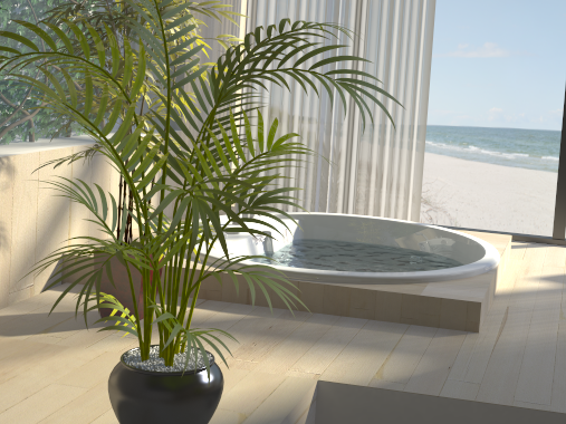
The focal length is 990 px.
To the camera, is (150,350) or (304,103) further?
(304,103)

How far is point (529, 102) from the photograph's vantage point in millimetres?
15711

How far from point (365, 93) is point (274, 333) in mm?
1535

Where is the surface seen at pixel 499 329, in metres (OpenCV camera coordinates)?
(0.88, 0.48, 3.99)

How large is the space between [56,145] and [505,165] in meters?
12.5

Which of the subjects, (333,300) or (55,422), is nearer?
(55,422)

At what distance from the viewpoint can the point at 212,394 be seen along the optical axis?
264 cm

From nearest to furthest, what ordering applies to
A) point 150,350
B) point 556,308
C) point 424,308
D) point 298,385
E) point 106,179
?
point 150,350, point 298,385, point 424,308, point 556,308, point 106,179

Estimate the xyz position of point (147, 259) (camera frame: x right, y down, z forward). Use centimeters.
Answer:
(-35, 12, 265)

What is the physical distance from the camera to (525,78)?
51.5 ft

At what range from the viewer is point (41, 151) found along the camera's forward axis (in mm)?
4169

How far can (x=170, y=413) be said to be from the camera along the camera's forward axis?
8.48 ft

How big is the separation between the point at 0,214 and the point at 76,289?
0.55 m

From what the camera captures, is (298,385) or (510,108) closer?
(298,385)

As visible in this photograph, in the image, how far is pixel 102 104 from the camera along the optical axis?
2.41 meters

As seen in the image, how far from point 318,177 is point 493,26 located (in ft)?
33.9

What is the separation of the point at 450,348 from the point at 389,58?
8.76 ft

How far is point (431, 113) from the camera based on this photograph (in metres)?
15.9

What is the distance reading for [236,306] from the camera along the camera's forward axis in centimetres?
418

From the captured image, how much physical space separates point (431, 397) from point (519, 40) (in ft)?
43.6

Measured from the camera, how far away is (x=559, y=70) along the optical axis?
15.5 meters

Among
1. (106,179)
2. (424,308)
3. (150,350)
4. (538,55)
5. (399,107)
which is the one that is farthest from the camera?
(538,55)

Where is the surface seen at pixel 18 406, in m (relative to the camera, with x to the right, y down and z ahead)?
(-0.75, 0.55, 2.98)
